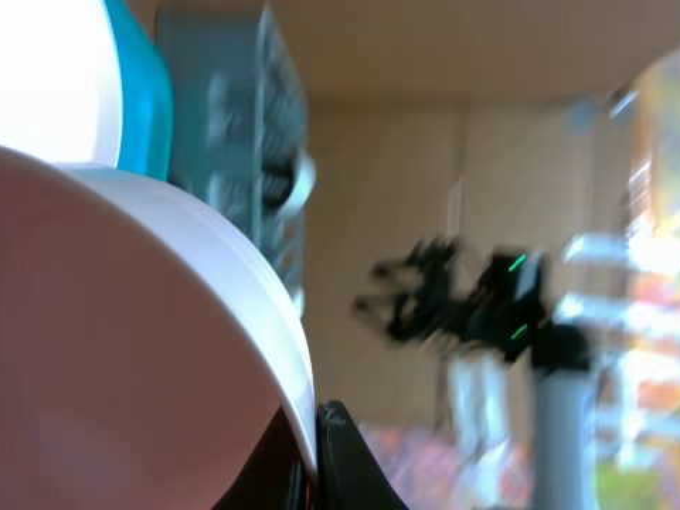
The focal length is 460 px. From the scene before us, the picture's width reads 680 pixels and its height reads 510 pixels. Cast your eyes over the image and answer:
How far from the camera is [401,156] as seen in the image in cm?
109.5

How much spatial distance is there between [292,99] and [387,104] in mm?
339

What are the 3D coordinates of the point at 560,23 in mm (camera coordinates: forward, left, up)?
(753, -351, 371)

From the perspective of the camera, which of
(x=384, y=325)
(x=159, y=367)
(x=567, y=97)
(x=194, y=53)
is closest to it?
(x=159, y=367)

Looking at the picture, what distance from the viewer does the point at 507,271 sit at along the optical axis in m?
0.589

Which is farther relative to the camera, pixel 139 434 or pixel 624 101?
pixel 624 101

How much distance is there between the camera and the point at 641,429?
3.567ft

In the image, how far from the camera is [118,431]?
0.120 meters

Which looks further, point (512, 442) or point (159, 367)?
point (512, 442)

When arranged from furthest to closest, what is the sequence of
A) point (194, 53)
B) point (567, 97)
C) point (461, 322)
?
point (567, 97)
point (461, 322)
point (194, 53)

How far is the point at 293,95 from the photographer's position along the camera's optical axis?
85.1 cm

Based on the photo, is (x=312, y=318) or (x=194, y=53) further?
(x=312, y=318)

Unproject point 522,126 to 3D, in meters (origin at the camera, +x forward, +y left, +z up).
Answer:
(1.088, -0.420, 0.297)

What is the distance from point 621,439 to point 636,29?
2.852ft

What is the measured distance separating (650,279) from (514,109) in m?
0.498

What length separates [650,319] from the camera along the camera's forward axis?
3.559 ft

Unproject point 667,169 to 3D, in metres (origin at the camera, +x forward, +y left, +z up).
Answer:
(1.088, -0.748, 0.196)

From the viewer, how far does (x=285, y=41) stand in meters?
0.822

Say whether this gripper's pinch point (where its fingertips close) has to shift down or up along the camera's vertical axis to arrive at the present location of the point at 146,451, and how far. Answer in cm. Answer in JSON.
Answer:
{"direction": "down", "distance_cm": 1.9}

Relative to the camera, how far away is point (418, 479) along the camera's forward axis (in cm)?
107.6

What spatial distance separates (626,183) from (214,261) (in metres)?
1.230

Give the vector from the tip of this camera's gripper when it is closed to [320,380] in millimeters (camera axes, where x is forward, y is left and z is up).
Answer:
(986, 40, -261)

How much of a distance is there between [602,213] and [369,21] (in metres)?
0.710

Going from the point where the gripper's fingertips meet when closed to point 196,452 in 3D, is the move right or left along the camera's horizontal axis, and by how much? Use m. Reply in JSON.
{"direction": "left", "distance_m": 0.033}

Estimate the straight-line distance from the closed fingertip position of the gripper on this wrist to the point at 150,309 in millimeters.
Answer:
49

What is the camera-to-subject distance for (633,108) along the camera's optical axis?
1089 mm

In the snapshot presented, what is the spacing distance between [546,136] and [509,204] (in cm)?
17.9
